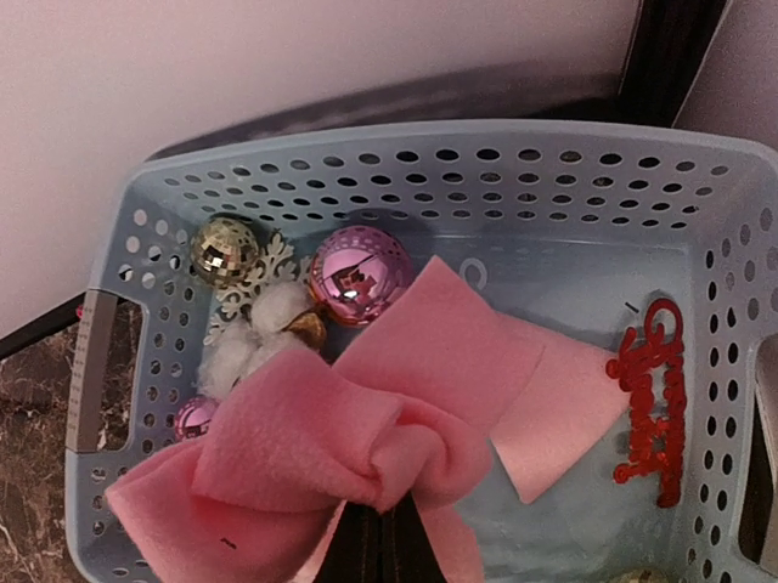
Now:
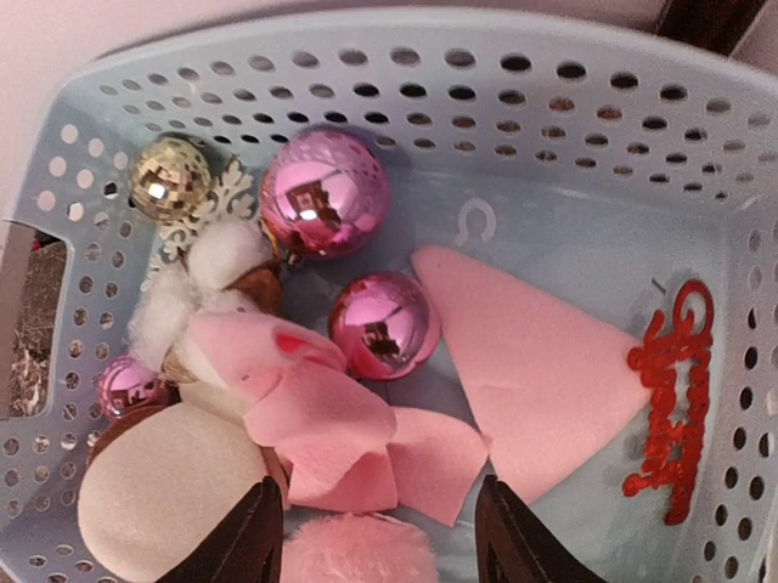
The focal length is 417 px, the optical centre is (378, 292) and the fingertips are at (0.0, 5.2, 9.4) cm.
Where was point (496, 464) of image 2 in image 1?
[506, 465]
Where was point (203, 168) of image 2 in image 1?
[252, 241]
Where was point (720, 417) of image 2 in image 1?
[696, 410]
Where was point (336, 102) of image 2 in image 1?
[359, 189]
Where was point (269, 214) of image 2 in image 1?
[316, 288]
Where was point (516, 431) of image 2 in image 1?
[519, 436]
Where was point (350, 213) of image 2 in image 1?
[384, 288]
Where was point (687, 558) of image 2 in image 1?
[682, 534]
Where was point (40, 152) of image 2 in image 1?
[118, 233]
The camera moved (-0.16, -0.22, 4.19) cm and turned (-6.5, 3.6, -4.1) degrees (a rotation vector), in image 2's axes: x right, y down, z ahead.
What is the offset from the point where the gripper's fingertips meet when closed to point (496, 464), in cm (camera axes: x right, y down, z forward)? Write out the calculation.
Same point in image 1: (506, 465)
Lens distortion: noticeable, but triangulation still works here
With the camera's turn undone = (506, 465) rotated by (6.5, -3.6, 4.1) degrees = (463, 417)
Disparity in y = 417 − 464 = -47 px
Pixels from centre = 417 − 292 = 125 px
Depth = (focal length × move down − pixels from centre × move ahead) / disparity = (417 × (-0.22) − 125 × 4.19) / (-47) = (-91.74 − 523.75) / (-47) = -615.49 / (-47) = 13.1 cm
Right of the camera ≈ 4.1 cm
Down from the camera ≈ 5.9 cm
From the fingertips = (right, down, depth) − fingertips = (4.1, 5.9, 13.1) − (0.0, 5.2, 9.4) = (4.1, 0.7, 3.7) cm
Is that point where the fingertips would close? no
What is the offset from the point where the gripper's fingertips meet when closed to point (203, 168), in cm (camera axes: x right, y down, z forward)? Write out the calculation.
Same point in image 1: (252, 241)
Lens distortion: too large to triangulate
Estimated depth ≈ 16.7 cm
Right of the camera ≈ -7.7 cm
Down from the camera ≈ -5.5 cm
From the fingertips = (right, down, depth) − fingertips = (-7.7, -5.5, 16.7) − (0.0, 5.2, 9.4) = (-7.7, -10.7, 7.3) cm
Is that point where the fingertips would close? no
